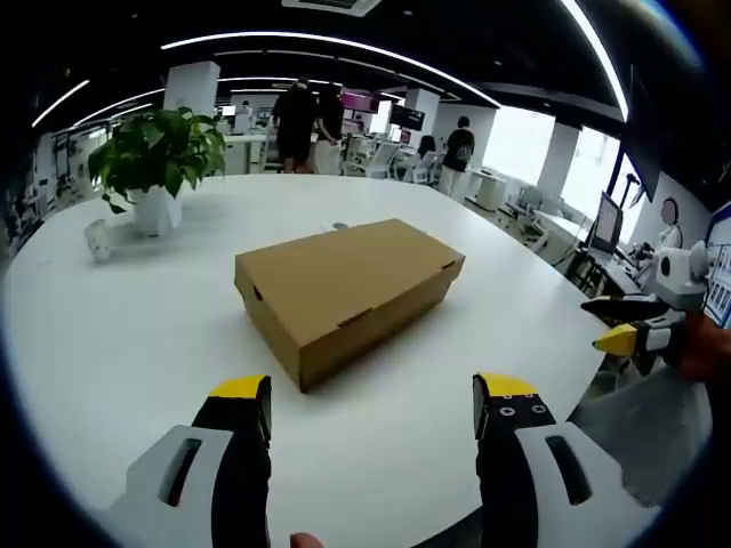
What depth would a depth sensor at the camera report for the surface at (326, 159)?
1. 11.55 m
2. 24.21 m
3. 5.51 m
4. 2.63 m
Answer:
4.
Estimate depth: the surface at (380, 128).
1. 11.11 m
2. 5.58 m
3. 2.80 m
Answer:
2.
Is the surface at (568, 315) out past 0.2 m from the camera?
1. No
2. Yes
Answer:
2.
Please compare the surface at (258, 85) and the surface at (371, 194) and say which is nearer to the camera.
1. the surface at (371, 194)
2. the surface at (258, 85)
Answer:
1.
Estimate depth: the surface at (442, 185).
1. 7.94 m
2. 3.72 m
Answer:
2.
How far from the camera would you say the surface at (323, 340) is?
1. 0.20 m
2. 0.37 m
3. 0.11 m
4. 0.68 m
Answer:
1.
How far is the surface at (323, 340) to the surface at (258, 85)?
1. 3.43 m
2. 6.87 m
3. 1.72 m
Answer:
2.
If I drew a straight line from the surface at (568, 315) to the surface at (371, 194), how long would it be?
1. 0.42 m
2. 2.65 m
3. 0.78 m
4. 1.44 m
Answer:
3.
